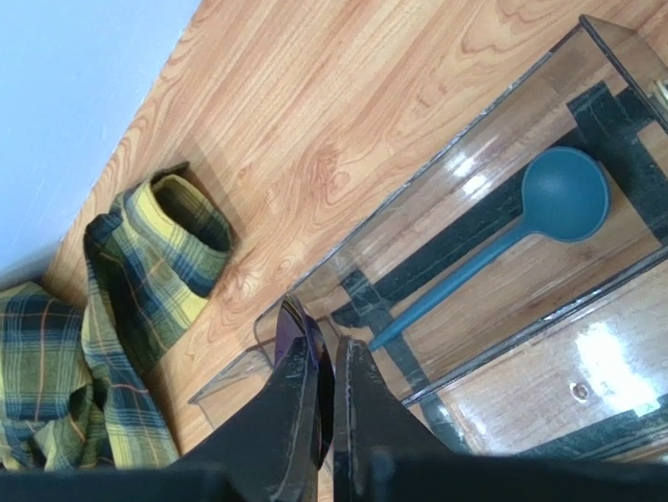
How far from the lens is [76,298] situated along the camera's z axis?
587 millimetres

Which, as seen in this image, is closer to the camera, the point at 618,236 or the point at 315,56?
the point at 618,236

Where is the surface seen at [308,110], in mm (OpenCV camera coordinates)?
(-15, -82, 374)

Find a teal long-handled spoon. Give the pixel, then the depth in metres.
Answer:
(552, 198), 0.279 metres

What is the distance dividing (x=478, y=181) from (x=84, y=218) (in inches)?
14.87

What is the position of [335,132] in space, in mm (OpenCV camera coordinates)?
(1, -67, 365)

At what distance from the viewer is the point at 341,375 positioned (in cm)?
11.6

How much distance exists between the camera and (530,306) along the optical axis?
0.311m

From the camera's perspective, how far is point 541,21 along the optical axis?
0.283 metres

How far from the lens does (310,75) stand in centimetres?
36.9

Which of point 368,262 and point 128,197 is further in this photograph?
point 128,197

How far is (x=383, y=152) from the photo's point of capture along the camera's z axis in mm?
348

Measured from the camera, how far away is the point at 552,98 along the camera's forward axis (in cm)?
28.5

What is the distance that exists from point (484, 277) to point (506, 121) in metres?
0.078

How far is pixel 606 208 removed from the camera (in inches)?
10.30

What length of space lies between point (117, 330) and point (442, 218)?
1.082 ft

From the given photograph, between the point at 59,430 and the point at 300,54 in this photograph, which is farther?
the point at 59,430

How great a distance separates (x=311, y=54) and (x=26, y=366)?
37.6 cm
